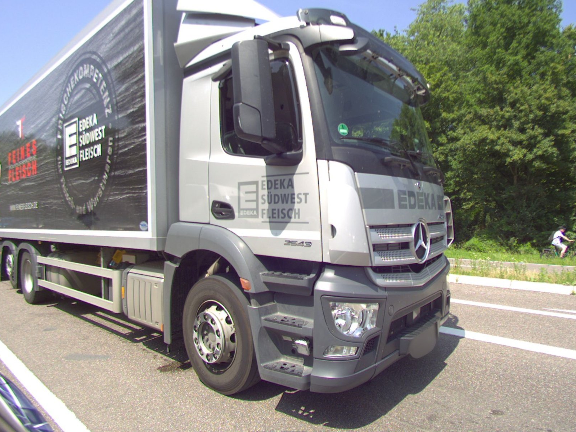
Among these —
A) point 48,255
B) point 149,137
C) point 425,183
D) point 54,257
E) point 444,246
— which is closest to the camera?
point 425,183

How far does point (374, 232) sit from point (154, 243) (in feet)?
6.95

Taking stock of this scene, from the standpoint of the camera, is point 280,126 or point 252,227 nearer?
point 252,227

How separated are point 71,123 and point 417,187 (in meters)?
4.41

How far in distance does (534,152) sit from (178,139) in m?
19.7

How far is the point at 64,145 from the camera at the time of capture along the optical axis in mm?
4920

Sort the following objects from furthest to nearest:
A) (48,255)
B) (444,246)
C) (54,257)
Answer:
(48,255) → (54,257) → (444,246)

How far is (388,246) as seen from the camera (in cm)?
255

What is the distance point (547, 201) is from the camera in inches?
790

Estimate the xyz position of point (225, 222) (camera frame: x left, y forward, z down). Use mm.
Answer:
(518, 3001, 55)

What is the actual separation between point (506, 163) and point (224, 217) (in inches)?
765

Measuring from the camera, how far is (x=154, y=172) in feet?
12.0

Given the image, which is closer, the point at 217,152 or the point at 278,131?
the point at 217,152

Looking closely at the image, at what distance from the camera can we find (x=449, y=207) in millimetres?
3610

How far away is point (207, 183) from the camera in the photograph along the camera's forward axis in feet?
10.2

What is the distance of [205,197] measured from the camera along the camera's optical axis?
10.3ft

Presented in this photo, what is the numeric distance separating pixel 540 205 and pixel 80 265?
23.0 metres

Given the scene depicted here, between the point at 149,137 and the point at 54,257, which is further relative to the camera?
the point at 54,257

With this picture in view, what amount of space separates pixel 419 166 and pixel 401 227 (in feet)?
2.03

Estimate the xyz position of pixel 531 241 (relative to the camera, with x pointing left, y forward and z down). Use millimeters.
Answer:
(-14648, 21206, 1470)

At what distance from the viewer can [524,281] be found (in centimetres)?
698

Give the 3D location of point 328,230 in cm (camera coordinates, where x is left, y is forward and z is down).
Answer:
(-27, 237, 9)

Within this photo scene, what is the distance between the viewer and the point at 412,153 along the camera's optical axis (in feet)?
9.48
